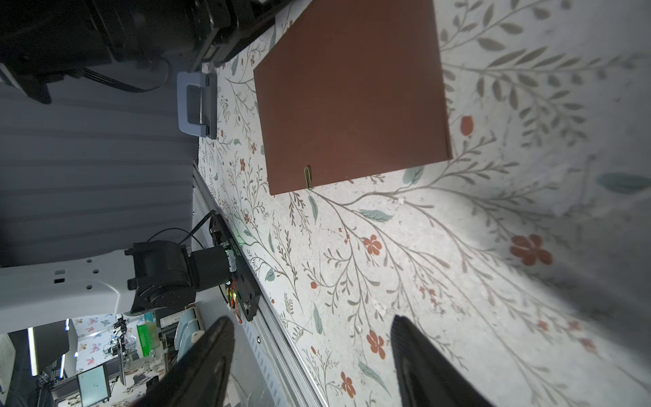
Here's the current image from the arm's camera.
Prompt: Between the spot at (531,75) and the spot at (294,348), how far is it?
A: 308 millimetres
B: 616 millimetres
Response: A

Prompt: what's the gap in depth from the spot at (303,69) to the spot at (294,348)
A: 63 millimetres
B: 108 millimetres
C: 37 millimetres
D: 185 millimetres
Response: A

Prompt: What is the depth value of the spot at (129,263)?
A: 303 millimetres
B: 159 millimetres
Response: A

